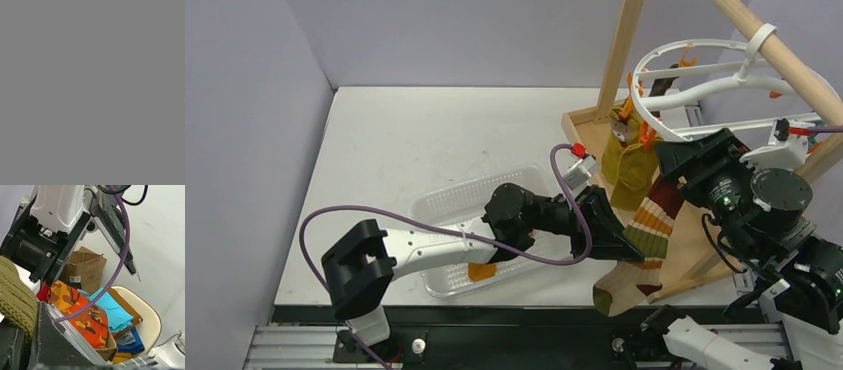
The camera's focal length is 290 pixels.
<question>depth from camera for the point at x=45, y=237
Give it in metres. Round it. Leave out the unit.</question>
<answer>0.4</answer>
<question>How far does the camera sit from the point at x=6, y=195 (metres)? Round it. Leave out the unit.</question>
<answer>0.6</answer>
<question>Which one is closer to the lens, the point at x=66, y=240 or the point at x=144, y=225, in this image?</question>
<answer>point at x=66, y=240</answer>
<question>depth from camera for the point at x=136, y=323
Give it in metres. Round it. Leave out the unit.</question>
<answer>1.4</answer>
